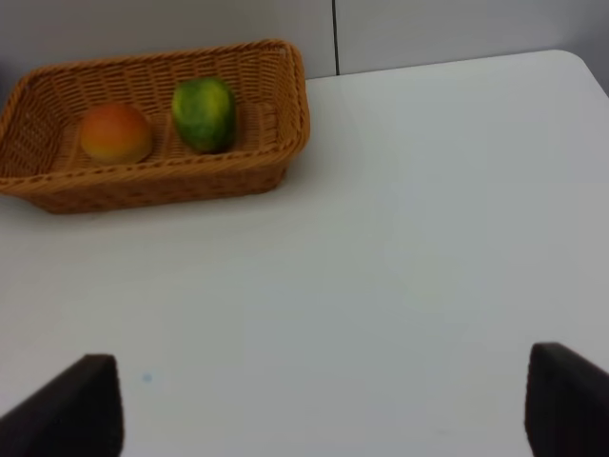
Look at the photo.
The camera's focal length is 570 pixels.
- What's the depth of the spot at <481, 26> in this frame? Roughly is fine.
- 26 inches
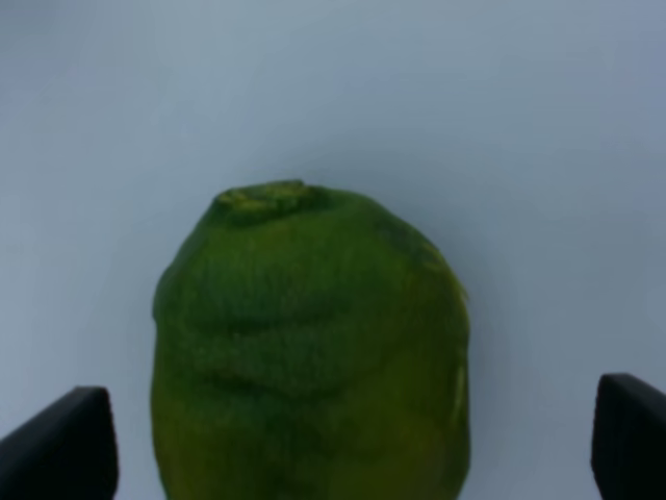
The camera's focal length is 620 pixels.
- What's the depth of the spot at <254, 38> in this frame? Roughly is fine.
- 6 inches
